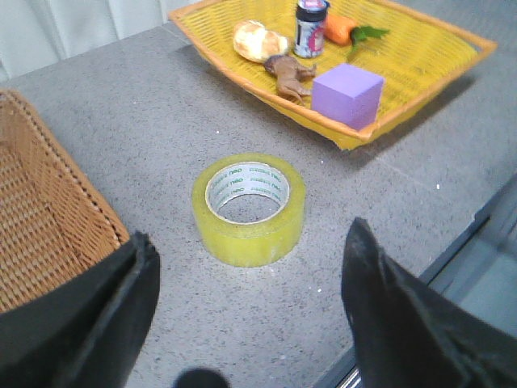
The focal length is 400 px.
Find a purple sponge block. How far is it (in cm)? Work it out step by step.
Position in the image: (347, 90)
Edge pixels: (313, 82), (378, 106)
Size in pixels = sqrt((378 - 313)**2 + (106 - 82)**2) = 69 px
Actual size ~ 8.4 cm
Distance from the camera = focal length * actual size / size in pixels = 400 * 8.4 / 69 = 48.7 cm
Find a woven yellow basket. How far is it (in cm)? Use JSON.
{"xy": [424, 52], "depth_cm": 58.4}
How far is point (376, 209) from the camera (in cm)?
41.9
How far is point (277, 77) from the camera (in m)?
0.581
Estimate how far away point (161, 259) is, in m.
0.389
